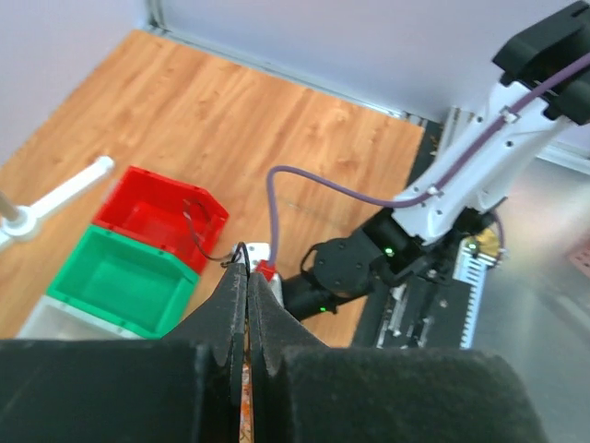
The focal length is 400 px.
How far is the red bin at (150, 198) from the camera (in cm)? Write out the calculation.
Physical size: about 18.3 cm
Edge pixels: (113, 190), (217, 239)
Size in the image = sqrt((217 - 113)^2 + (239 - 190)^2) = 115 px
Depth = focal length * physical size / size in the image = 400 * 18.3 / 115 = 63.7 cm
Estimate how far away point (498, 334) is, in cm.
61.3
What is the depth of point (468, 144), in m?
0.374
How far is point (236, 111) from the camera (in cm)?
82.6
